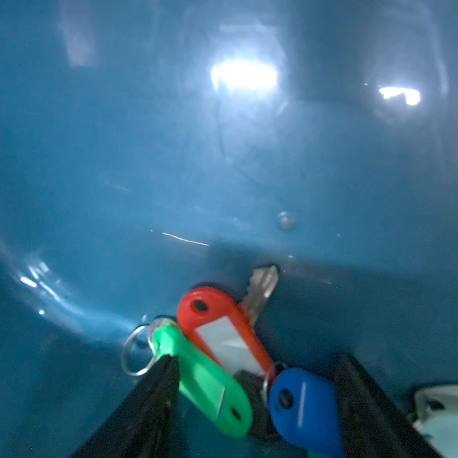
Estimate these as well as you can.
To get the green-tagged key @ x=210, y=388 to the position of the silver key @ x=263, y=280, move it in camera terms 0.02 m to the right, 0.04 m up and 0.01 m back.
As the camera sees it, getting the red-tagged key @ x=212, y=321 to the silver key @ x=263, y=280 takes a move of 0.02 m to the right, 0.02 m up and 0.01 m back.
